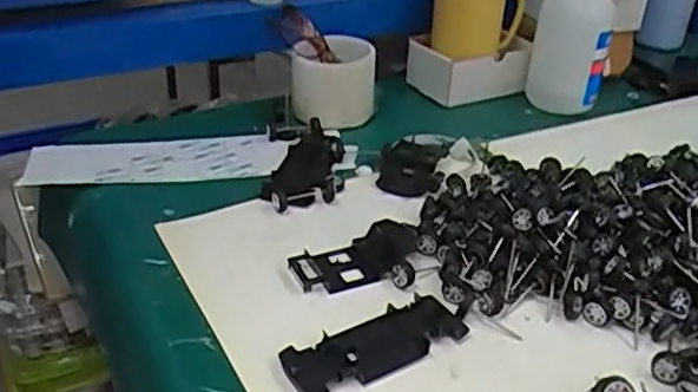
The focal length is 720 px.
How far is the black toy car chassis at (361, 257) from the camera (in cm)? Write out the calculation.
Endpoints: (287, 258), (415, 250)
Physical span ≈ 9.8 cm
Apparent span = √((415 − 287)² + (258 − 250)²) = 128 px
Distance from the camera = focal length × physical span / apparent span = 720 × 9.8 / 128 = 55.1 cm
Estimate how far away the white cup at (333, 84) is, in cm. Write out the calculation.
Endpoints: (333, 34), (333, 129)
Physical span ≈ 9.9 cm
Apparent span = 129 − 34 = 95 px
Distance from the camera = focal length × physical span / apparent span = 720 × 9.9 / 95 = 75.0 cm
